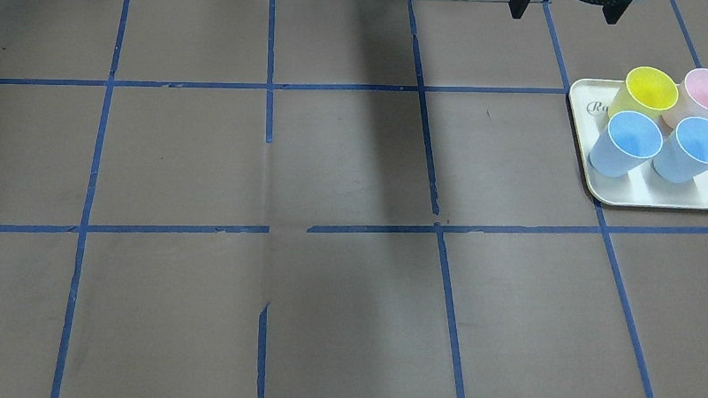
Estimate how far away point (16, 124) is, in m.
0.91
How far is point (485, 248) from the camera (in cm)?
85.3
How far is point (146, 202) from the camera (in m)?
0.86
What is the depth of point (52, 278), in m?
0.80
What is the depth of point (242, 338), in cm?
77.6
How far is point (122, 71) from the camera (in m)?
0.97
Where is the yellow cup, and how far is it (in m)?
(647, 90), 0.937 m
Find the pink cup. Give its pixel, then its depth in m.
(703, 93), 0.944 m
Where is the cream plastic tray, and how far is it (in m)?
(591, 101), 0.981 m
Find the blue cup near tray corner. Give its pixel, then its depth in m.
(628, 137), 0.905 m
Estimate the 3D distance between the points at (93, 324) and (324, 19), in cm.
59.0
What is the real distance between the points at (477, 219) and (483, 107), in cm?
19.4
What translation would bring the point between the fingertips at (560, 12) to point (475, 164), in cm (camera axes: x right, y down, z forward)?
0.7, 15.6, 34.0
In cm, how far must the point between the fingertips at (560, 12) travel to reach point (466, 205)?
37.4
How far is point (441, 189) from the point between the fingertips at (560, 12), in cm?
37.4
